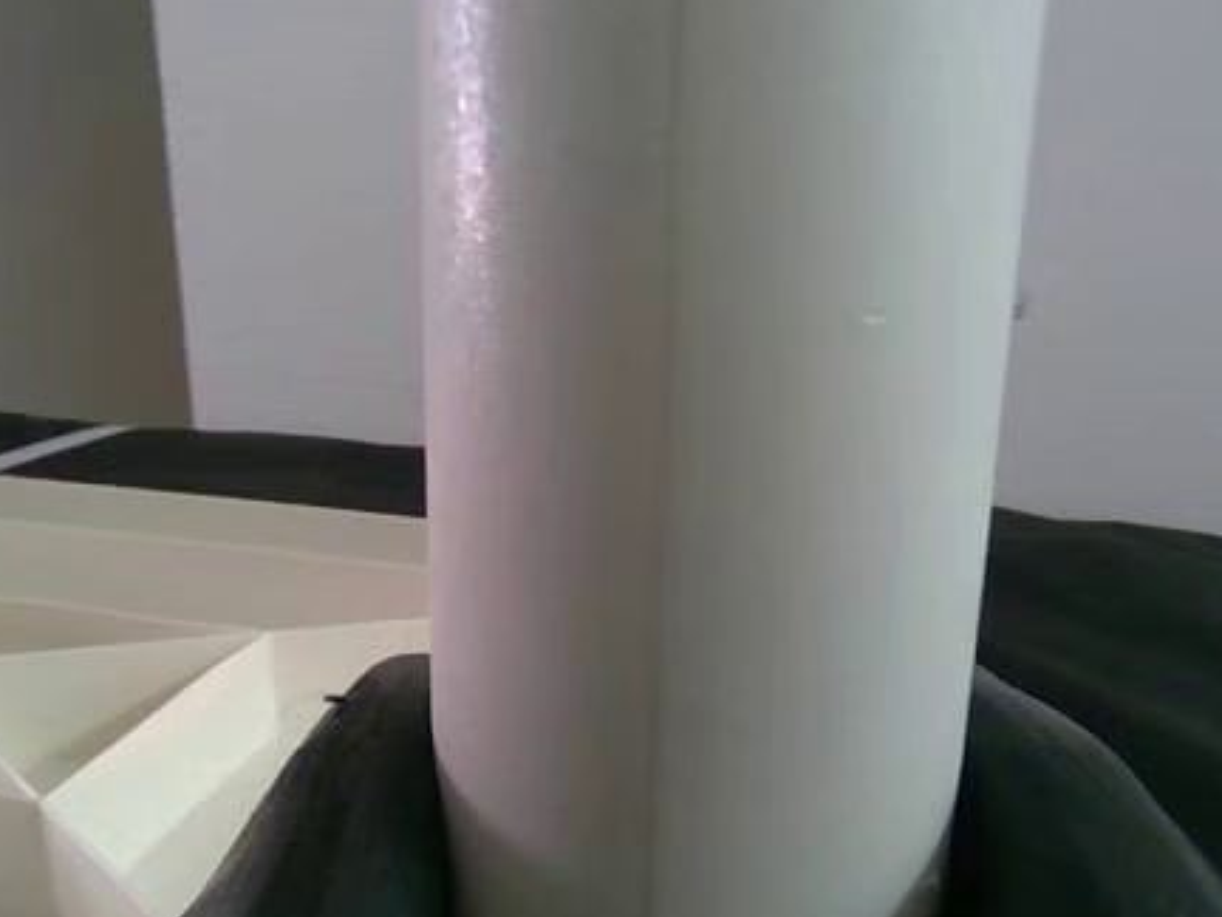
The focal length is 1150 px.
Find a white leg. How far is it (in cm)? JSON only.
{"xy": [728, 165], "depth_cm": 5.6}
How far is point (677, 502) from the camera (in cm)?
5.9
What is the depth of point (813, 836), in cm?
6.3
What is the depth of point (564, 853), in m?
0.065
